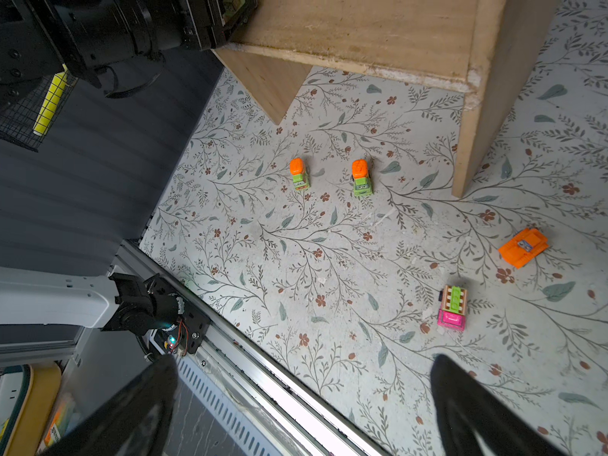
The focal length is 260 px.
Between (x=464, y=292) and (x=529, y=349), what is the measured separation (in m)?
0.088

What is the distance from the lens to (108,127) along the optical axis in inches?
24.12

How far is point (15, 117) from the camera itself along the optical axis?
41.2cm

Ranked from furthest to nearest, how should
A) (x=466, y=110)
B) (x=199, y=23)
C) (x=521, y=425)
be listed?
(x=199, y=23) → (x=466, y=110) → (x=521, y=425)

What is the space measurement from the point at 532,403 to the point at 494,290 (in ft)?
0.371

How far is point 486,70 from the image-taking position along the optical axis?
16.9 cm

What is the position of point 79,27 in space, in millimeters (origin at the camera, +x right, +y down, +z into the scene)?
(-197, -166, 221)

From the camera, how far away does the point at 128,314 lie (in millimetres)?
433

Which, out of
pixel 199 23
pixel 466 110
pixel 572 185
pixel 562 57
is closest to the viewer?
pixel 466 110

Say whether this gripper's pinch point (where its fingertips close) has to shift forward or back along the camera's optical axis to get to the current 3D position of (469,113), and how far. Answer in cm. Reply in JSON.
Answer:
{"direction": "forward", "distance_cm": 11.5}

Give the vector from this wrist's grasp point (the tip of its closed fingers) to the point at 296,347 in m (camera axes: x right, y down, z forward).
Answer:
(-0.011, 0.131, 0.322)

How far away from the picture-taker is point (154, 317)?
48.1 cm

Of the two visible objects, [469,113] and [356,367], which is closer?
[469,113]

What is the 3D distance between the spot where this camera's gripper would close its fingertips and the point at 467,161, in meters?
0.276

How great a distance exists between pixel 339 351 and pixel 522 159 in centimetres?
35.8

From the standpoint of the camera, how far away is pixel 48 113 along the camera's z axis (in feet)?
1.371

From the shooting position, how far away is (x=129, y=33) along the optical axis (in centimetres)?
24.6

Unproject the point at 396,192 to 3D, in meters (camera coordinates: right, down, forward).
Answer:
(0.148, -0.053, 0.408)

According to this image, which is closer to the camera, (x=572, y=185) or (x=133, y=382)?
(x=133, y=382)

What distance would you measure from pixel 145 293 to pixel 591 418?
0.622 meters

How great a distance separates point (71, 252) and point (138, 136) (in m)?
0.317

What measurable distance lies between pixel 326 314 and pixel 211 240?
0.995 ft

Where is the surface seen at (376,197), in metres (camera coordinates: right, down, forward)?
(0.118, -0.047, 0.421)

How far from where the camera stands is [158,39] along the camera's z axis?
10.51 inches

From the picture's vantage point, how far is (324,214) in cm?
45.6

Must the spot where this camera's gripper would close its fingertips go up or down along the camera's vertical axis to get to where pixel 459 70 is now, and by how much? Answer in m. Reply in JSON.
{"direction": "up", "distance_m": 0.160}
